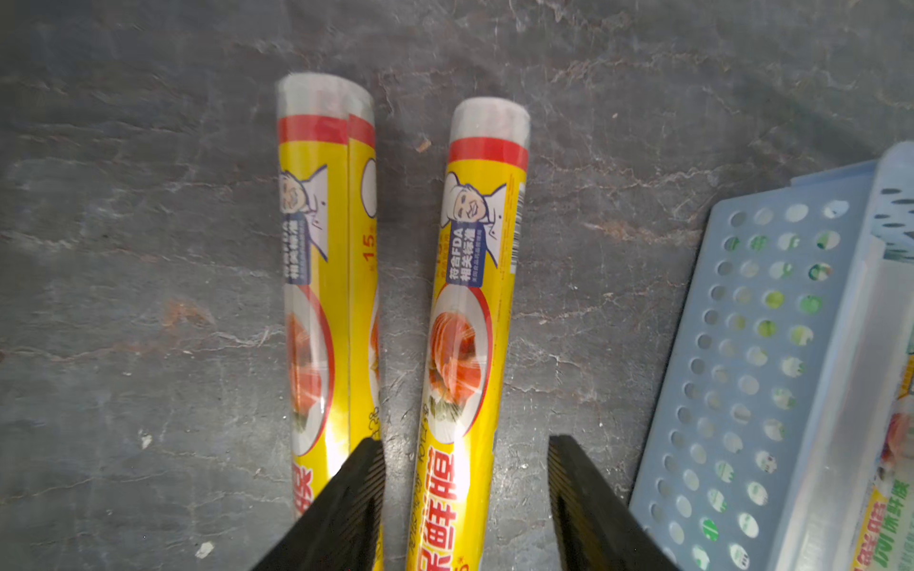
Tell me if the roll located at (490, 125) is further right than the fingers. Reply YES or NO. YES
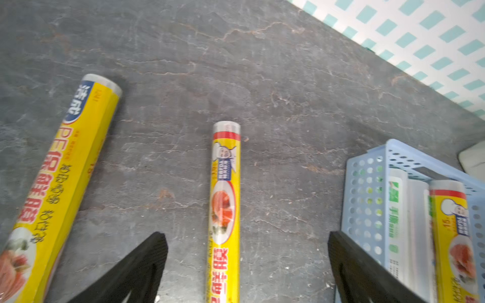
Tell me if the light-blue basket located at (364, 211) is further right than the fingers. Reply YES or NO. YES
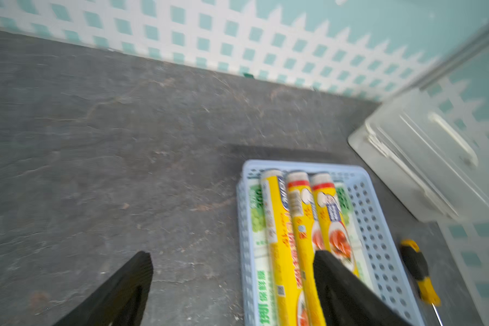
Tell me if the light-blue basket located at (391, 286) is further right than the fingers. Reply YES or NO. YES
